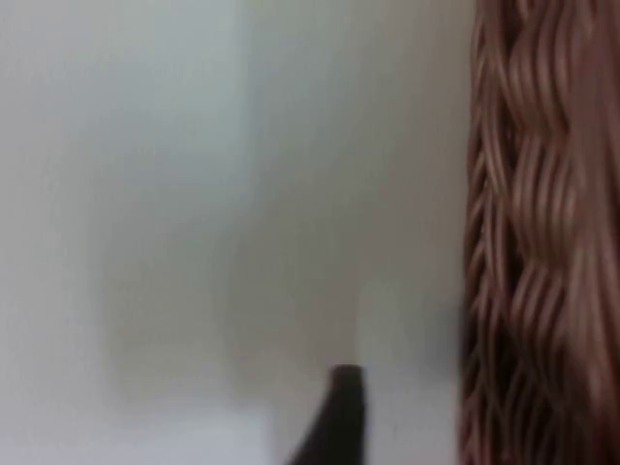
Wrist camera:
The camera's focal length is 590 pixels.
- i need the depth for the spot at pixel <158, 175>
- About 11.6 cm from the camera.
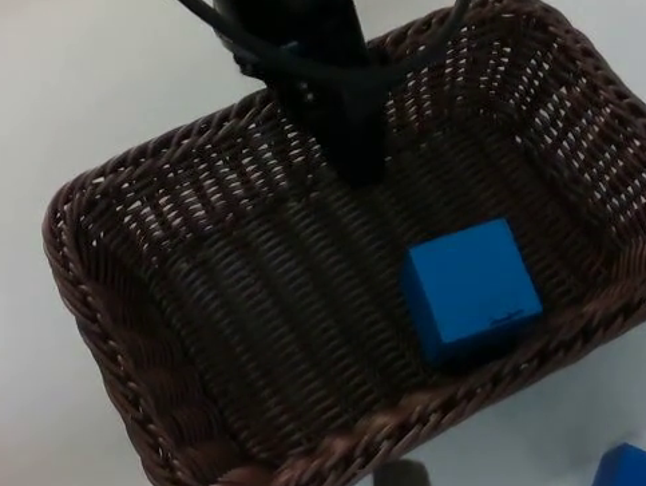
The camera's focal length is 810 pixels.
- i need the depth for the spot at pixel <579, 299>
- About 43.6 cm from the camera.
